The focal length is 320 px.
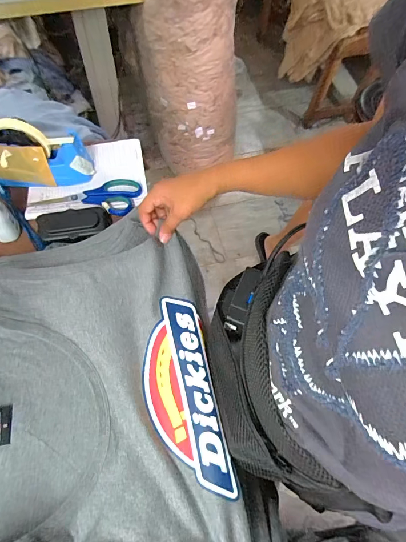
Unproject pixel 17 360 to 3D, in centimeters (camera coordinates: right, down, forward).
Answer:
(-23.1, 11.1, 37.8)

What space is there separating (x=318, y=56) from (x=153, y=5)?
86.6 centimetres

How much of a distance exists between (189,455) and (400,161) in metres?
0.338

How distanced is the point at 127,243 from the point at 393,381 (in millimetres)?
375

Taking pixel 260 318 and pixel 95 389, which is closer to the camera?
pixel 260 318

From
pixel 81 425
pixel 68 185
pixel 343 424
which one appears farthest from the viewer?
pixel 68 185

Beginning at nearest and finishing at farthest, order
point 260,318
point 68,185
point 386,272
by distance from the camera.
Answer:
1. point 386,272
2. point 260,318
3. point 68,185

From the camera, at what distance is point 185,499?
1.105ft

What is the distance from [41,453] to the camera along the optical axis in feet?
1.105

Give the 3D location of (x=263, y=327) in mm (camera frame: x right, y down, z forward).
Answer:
(59, 56, 314)

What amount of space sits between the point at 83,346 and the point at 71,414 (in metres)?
0.081

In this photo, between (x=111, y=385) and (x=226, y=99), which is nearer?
(x=111, y=385)

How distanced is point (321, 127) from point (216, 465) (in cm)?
192.8

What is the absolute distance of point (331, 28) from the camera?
4.797 ft

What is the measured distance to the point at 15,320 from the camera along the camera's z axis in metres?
0.386

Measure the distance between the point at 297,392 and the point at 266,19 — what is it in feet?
7.399

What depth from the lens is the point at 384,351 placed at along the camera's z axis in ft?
0.580

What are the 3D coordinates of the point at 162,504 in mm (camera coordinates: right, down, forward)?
(-44, 251, 329)

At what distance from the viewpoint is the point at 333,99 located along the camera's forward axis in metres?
1.753

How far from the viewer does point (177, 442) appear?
36.0 cm

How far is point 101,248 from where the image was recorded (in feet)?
1.495

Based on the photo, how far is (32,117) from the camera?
0.738m

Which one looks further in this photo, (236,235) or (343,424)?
(236,235)
